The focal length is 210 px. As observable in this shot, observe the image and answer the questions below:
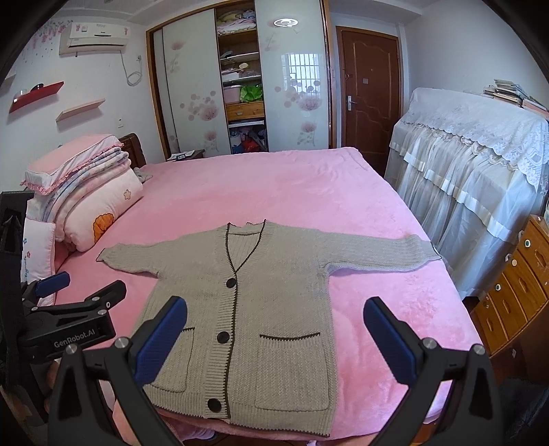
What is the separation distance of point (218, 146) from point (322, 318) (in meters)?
2.360

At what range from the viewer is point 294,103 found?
191.9cm

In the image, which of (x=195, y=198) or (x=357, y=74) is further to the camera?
(x=357, y=74)

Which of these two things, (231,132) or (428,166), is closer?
(428,166)

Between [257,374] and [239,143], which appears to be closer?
[257,374]

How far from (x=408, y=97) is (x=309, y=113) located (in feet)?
5.143

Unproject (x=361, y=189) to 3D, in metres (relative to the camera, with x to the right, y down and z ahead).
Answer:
(0.420, -0.226, 0.947)

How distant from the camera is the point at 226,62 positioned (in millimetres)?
1875

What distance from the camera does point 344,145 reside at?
8.792 ft

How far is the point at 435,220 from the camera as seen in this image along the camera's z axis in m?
1.090

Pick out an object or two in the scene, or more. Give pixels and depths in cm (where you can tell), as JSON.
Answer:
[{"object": "wardrobe", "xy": [240, 85], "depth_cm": 196.1}, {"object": "wooden drawer chest", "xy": [515, 288]}]

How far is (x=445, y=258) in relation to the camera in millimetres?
1027

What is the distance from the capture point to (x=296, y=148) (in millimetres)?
2226

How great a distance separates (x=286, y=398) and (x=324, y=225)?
583 millimetres

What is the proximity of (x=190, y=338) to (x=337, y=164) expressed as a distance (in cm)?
123.7

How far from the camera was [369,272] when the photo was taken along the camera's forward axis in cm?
54.8

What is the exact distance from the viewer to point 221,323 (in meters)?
0.457

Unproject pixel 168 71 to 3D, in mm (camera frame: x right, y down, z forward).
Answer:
(-1281, -1962, 1666)
